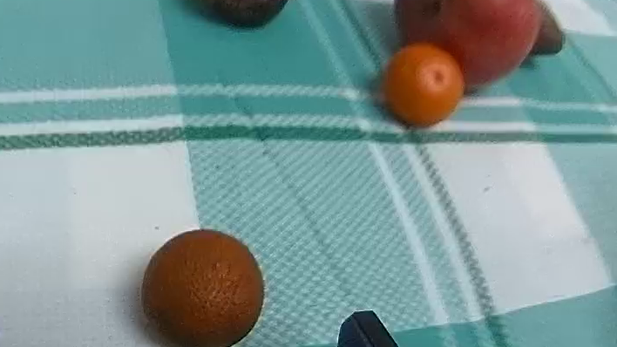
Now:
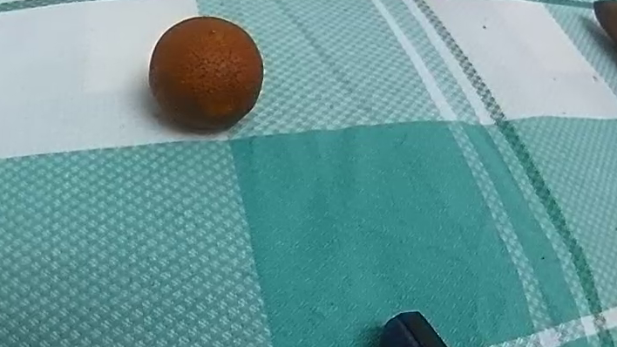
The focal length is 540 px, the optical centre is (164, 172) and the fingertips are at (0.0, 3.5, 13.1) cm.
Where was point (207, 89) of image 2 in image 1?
[205, 323]
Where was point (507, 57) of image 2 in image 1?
[506, 228]
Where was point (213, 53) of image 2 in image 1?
[213, 283]
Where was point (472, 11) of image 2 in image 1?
[476, 166]
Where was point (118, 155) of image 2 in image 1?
out of view
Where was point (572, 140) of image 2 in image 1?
[555, 330]
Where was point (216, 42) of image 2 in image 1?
[216, 271]
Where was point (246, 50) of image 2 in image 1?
[246, 273]
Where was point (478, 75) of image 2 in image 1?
[474, 258]
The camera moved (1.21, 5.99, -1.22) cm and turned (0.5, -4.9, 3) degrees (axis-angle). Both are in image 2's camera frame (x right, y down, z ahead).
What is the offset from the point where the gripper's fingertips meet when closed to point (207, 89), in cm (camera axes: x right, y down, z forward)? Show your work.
In image 1: (205, 323)
Lens distortion: small
Without the rotation = (205, 323) rotated by (-0.5, 4.9, -3) degrees = (260, 326)
Parallax in y = 326 - 89 = 237 px
Pixels from centre = 326 - 172 = 154 px
Depth = (focal length · move down - pixels from centre · move ahead) / parallax = (540 · 5.99 - 154 · (-1.22)) / 237 = (3234.6 - (-187.88)) / 237 = 3422.48 / 237 = 14.4 cm
Right of the camera = (x - centre x) · depth / focal length = (207 - 164) · 14.4 / 540 = 1.1 cm
Down from the camera = (y - centre y) · depth / focal length = (89 - 172) · 14.4 / 540 = -2.2 cm
Offset = (right, down, depth) - fingertips = (1.1, -2.2, 14.4) - (0.0, 3.5, 13.1) = (1.1, -5.7, 1.3) cm
Between the fingers? no
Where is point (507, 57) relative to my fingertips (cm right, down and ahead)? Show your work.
In image 1: (506, 228)
Lens distortion: too large to triangulate
Estimated depth ≈ 17.5 cm
Right of the camera ≈ 13.3 cm
Down from the camera ≈ -4.5 cm
Offset = (right, down, depth) - fingertips = (13.3, -4.5, 17.5) - (0.0, 3.5, 13.1) = (13.3, -8.0, 4.4) cm
Between the fingers? no
